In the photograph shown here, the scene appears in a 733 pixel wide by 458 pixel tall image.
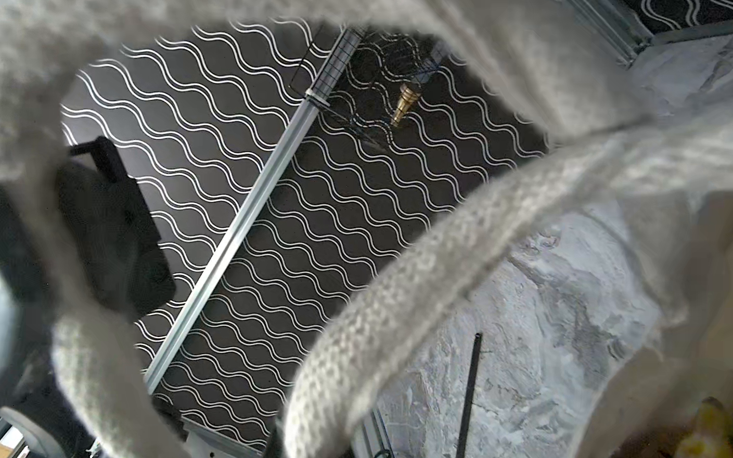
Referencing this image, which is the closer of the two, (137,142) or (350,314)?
(350,314)

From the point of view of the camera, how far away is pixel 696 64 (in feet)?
1.728

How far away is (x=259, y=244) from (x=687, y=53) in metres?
0.667

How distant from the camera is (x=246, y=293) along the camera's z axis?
0.630 metres

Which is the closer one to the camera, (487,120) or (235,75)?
(235,75)

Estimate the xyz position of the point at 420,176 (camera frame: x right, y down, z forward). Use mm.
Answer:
(89, -89, 650)

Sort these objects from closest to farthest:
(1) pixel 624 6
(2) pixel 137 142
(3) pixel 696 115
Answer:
(3) pixel 696 115 < (2) pixel 137 142 < (1) pixel 624 6

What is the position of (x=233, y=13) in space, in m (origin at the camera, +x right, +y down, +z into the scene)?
(-0.020, -0.030, 0.050)

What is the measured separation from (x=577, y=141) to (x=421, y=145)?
0.582m

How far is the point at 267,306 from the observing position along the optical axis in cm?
64.9

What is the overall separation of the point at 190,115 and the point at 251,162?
0.383 ft

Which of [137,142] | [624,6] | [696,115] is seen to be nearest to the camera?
[696,115]

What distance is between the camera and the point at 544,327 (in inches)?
18.68

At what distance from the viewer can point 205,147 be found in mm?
533

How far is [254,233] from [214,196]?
0.092 metres

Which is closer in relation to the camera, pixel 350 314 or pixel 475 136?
pixel 350 314

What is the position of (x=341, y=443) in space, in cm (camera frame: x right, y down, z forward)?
(-0.6, 4.0, 7.0)

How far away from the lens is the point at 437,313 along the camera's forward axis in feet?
0.223

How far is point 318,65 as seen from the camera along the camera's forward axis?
544 millimetres

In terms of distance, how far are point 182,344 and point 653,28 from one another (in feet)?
3.078

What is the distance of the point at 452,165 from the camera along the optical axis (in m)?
0.659

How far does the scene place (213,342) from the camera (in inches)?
25.22

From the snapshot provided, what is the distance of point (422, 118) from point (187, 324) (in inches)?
21.56
